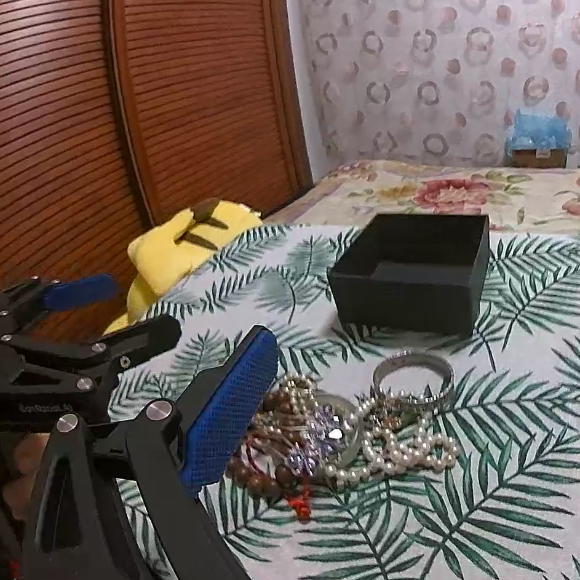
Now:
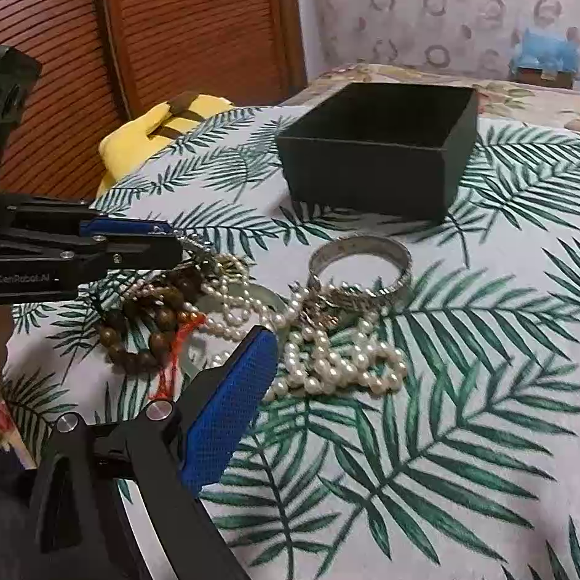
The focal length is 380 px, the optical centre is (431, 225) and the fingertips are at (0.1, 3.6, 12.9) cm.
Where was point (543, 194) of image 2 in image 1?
[548, 301]
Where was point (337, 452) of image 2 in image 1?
[415, 514]
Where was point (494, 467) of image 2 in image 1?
[530, 511]
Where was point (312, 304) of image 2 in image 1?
[379, 410]
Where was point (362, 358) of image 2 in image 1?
[425, 446]
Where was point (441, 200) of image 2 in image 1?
[470, 320]
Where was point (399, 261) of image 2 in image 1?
[442, 371]
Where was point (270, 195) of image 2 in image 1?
[320, 317]
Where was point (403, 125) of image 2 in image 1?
[430, 258]
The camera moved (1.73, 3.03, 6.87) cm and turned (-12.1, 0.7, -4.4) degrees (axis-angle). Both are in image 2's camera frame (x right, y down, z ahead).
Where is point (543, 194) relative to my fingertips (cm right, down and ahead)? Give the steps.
Match in image 1: (548, 301)
Lens distortion: too large to triangulate
Depth ≈ 28.5 cm
Right of the camera ≈ 8.7 cm
Down from the camera ≈ -2.4 cm
From the fingertips = (right, down, depth) - fingertips = (8.7, -2.4, 28.5) - (0.1, 3.6, 12.9) = (8.6, -6.0, 15.6) cm
Would closing now pinch that exact spot? no
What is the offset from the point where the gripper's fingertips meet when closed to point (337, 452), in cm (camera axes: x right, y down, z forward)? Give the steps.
Match in image 1: (415, 514)
Lens distortion: too large to triangulate
Depth ≈ 13.9 cm
Right of the camera ≈ -4.0 cm
Down from the camera ≈ 9.8 cm
From the fingertips = (right, down, depth) - fingertips = (-4.0, 9.8, 13.9) - (0.1, 3.6, 12.9) = (-4.1, 6.2, 1.0) cm
Would closing now pinch that exact spot? no
